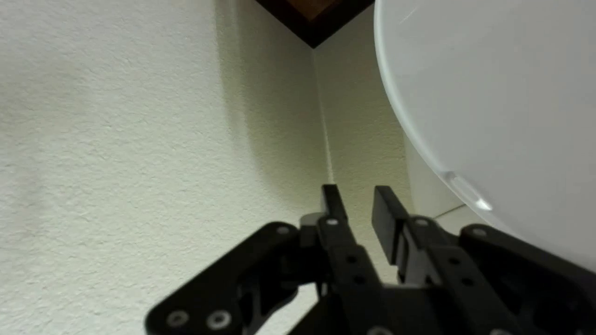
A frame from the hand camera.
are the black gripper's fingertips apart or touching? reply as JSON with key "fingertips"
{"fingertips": "apart"}
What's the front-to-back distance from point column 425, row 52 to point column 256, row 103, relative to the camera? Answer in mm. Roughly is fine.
317 millimetres
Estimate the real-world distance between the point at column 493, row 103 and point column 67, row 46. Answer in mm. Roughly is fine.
516 millimetres
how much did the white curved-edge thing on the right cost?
can't tell from a photo
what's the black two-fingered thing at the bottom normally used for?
It's a gripper, used for grasping and holding objects.
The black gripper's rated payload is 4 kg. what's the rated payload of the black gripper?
The black gripper is rated for 4 kg.
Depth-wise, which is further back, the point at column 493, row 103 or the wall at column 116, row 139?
the wall
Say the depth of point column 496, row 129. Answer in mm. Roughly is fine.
337 millimetres
